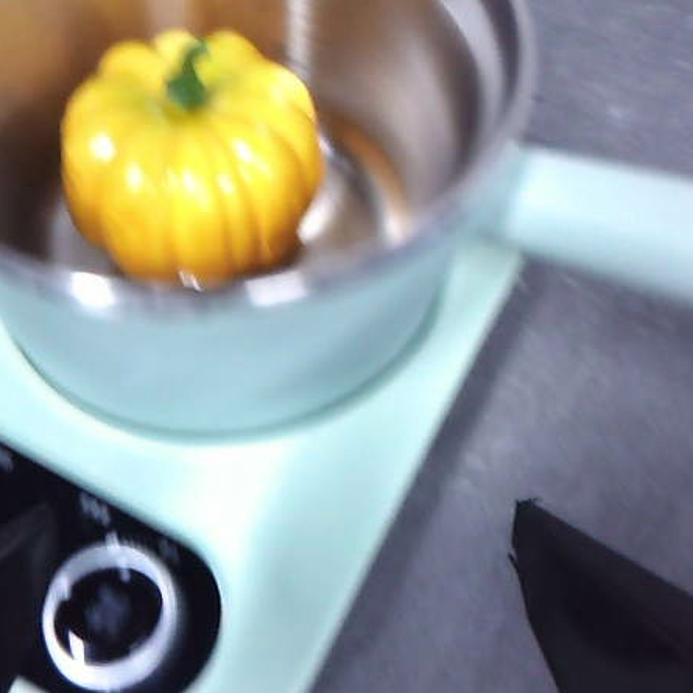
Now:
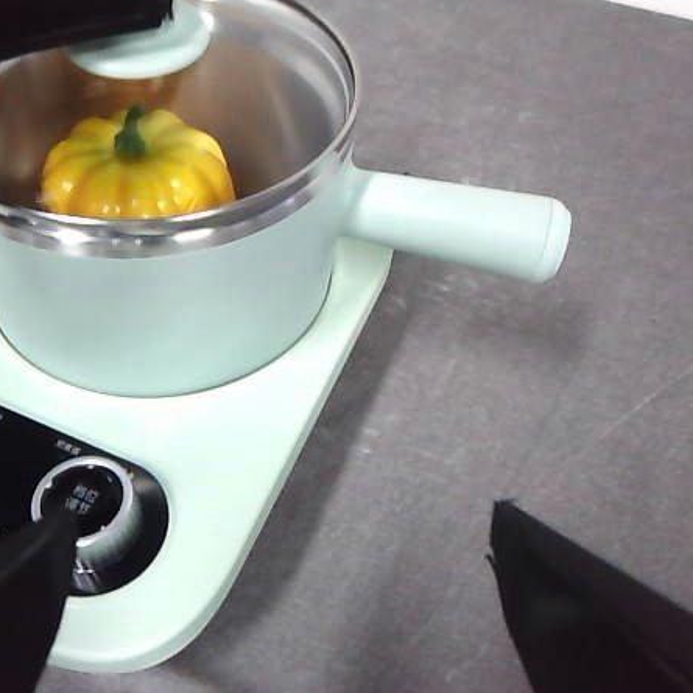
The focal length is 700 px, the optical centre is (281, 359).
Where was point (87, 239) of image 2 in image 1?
[116, 292]
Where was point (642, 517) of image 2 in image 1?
out of view
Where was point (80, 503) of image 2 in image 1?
[105, 617]
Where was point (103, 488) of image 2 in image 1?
[136, 597]
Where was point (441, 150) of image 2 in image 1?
[583, 64]
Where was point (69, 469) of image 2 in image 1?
[93, 573]
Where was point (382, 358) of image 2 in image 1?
[492, 361]
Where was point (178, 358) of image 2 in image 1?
[240, 410]
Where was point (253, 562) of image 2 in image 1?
hidden
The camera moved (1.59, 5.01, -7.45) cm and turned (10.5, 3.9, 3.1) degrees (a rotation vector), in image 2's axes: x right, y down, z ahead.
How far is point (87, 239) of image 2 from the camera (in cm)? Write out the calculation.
In image 1: (116, 292)
Lens distortion: small
Without the rotation = (116, 292) rotated by (-10.5, -3.9, -3.1) degrees = (65, 431)
Disparity in y = 431 - 239 = 192 px
Pixels from centre = 431 - 359 = 72 px
Depth = (focal length * move down - pixels from centre * move ahead) / disparity = (700 * 5.01 - 72 * (-7.45)) / 192 = (3507 - (-536.4)) / 192 = 4043.4 / 192 = 21.1 cm
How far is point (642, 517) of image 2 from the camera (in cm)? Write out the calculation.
In image 1: out of view, so can't triangulate
Depth by eye: about 31.4 cm
